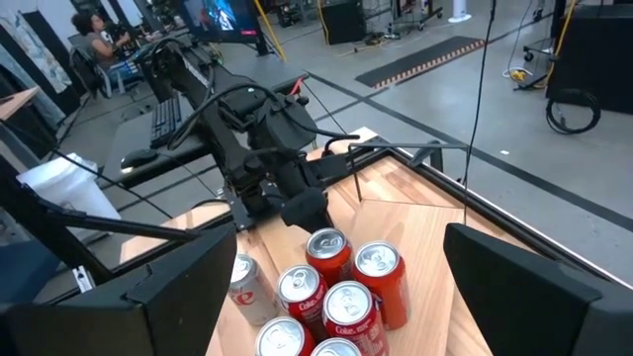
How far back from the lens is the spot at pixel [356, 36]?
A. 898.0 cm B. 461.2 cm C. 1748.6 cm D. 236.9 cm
B
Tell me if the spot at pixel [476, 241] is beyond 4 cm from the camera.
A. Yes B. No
A
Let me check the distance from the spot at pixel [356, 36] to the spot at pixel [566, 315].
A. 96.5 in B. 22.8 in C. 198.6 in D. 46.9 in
C
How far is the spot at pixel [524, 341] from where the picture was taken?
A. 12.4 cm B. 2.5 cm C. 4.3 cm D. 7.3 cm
D
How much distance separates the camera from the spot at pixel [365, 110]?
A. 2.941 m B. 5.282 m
A
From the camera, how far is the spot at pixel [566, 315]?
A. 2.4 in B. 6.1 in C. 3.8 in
A
